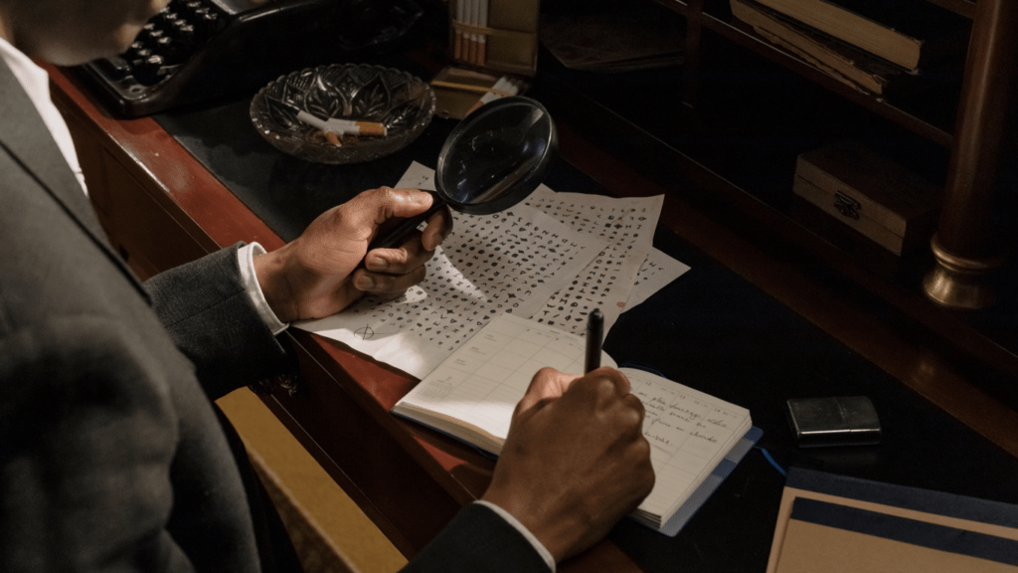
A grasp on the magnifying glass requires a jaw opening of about 0.074 meters.
